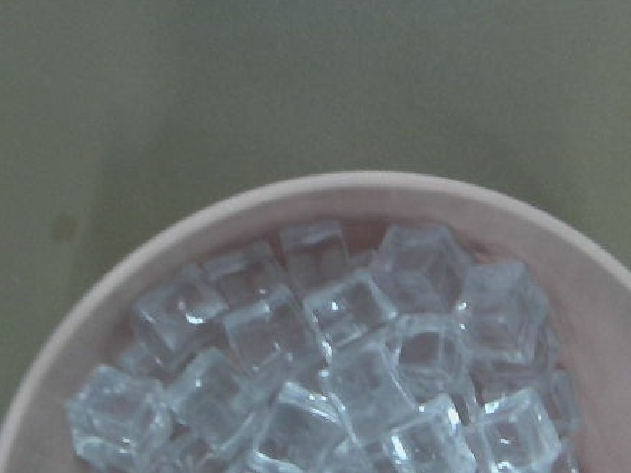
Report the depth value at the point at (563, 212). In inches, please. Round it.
11 inches

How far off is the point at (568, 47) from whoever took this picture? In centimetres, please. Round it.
27 centimetres

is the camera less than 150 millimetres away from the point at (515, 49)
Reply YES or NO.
NO

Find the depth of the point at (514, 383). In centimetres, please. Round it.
22 centimetres

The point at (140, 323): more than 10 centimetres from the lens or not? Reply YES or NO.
YES

